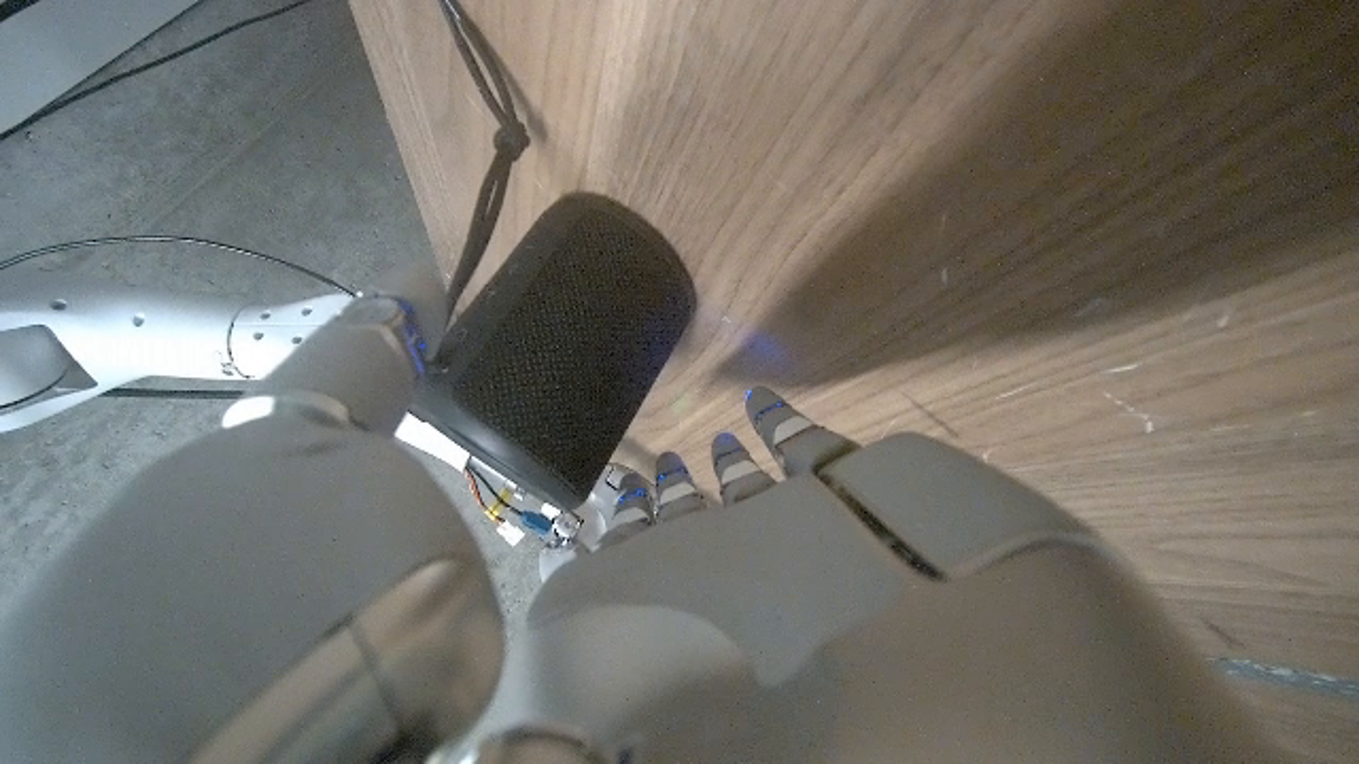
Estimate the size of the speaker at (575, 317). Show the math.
Real size ~ 10.4 cm
Opposite edges: (488, 463), (636, 218)
Apparent size = sqrt((636 - 488)**2 + (463 - 218)**2) = 286 px
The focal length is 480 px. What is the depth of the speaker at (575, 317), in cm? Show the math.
Depth = focal length * real size / apparent size = 480 * 10.4 / 286 = 17.5 cm
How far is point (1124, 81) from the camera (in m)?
0.088
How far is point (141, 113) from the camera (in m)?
0.863
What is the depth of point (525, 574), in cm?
90.1
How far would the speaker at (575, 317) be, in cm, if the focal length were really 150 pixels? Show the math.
Depth = focal length * real size / apparent size = 150 * 10.4 / 286 = 5.5 cm
